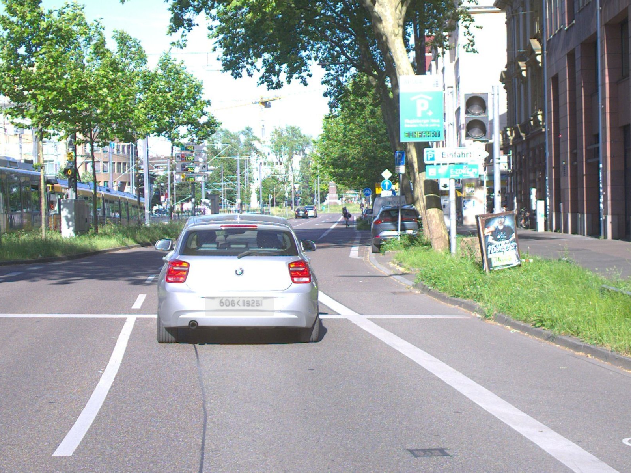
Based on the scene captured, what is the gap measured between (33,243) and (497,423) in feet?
97.3

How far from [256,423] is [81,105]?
33.1 m

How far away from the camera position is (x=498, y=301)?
18771mm

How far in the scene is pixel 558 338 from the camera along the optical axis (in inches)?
591

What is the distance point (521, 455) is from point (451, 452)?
438 millimetres

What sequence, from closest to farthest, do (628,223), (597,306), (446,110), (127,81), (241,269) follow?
1. (241,269)
2. (597,306)
3. (446,110)
4. (628,223)
5. (127,81)

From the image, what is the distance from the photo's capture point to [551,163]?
65963 mm

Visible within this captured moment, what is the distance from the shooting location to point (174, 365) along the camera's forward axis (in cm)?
1308

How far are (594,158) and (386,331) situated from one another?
37.2m

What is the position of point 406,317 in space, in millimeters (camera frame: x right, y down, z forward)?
(1232, 1095, 18287)

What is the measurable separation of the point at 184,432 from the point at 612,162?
45.0 meters

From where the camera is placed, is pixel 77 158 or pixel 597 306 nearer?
pixel 597 306

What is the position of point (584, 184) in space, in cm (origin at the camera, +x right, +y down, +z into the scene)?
(1109, -212, 5585)

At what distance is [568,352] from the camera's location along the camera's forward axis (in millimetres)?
14124

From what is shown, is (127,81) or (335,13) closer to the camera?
(127,81)

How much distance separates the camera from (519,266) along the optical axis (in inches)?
846

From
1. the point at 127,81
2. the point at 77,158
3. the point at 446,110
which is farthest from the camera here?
the point at 77,158

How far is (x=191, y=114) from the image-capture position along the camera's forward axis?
68402 millimetres

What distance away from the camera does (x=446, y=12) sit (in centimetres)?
5700

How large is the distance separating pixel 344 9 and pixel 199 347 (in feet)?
141

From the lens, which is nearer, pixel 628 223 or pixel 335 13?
pixel 628 223

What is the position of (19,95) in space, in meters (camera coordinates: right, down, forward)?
(-9.55, -4.53, 43.48)

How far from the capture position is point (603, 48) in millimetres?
51988
